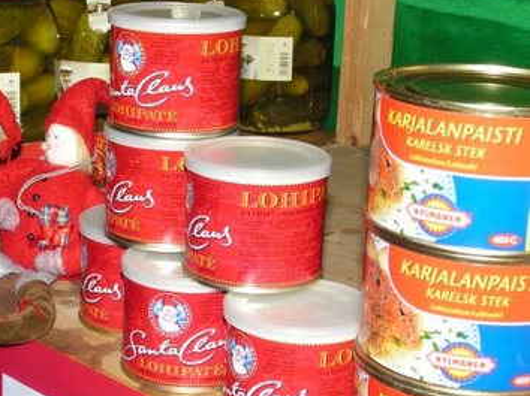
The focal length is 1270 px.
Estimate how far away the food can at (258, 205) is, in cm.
67.0
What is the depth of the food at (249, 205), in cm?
67.0
